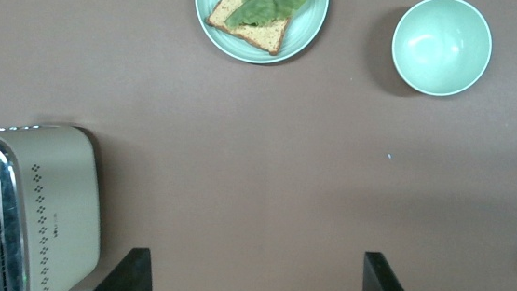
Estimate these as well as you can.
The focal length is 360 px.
> How far ahead along the tool axis is the toaster at <38, 176> from the TCP? In inches, please. Digits only.
11.1
> Relative to where the hand is now, is the toaster at <38, 176> left or right?
left
